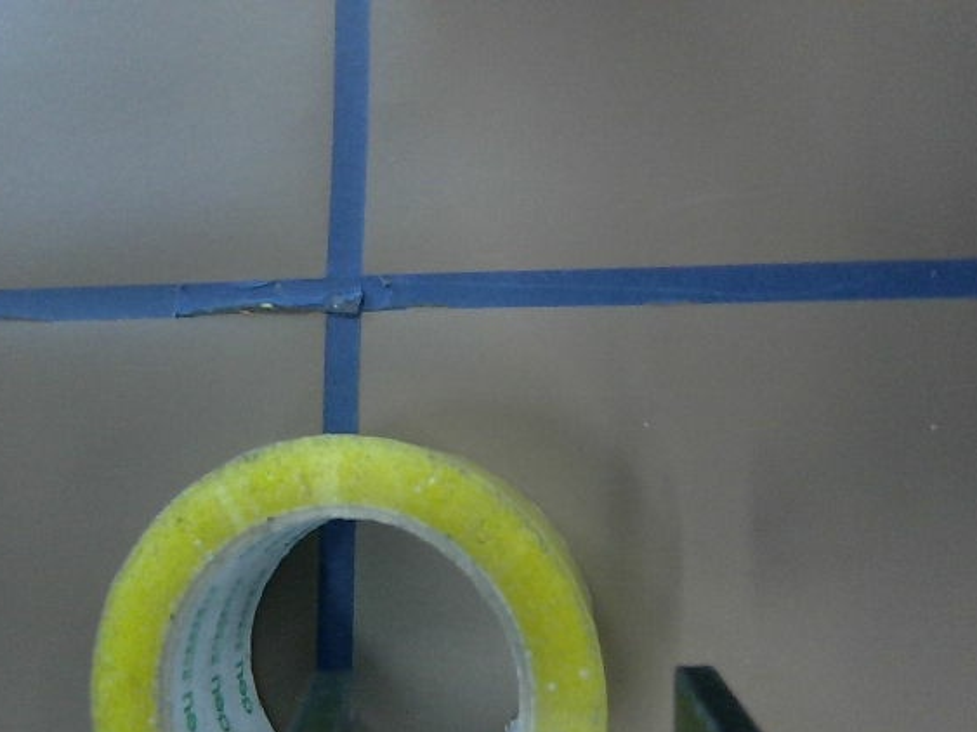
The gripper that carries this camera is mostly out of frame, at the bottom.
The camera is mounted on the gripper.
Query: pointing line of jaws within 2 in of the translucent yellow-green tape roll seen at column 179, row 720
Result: nope
